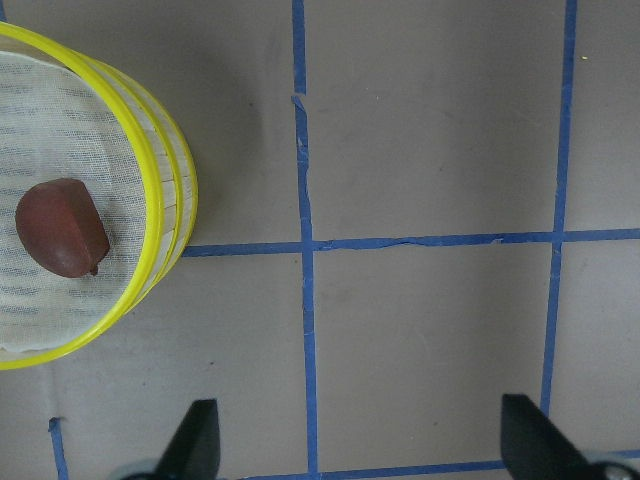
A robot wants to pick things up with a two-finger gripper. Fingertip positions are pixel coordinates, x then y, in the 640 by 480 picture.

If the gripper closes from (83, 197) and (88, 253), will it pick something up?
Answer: No

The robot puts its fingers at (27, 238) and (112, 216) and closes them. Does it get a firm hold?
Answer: Yes

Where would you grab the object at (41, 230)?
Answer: [[15, 245], [124, 208]]

